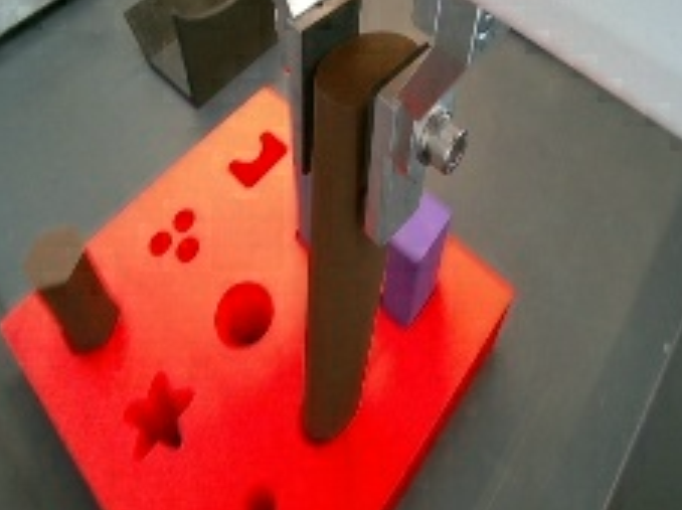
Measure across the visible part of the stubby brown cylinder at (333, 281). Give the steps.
Physical size ≈ 16.5 cm
Edges: (311, 438), (369, 35)
Apparent size = √((369 - 311)² + (438 - 35)²) = 407 px
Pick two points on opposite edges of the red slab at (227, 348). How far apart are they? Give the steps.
Physical size ≈ 22.9 cm
Edges: (106, 227), (388, 509)
Apparent size = √((388 - 106)² + (509 - 227)²) = 399 px
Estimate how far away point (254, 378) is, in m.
0.27
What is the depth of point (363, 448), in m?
0.25
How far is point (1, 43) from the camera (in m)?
0.51
